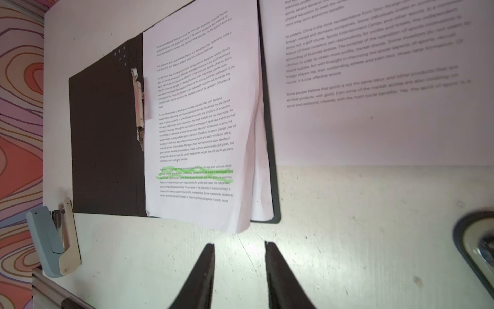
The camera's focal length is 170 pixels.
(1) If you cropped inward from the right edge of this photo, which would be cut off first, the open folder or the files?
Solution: the files
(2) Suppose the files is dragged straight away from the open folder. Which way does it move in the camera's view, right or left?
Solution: right
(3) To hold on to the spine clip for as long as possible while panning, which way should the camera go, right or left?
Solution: left
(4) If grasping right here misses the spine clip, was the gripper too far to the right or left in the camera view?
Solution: right
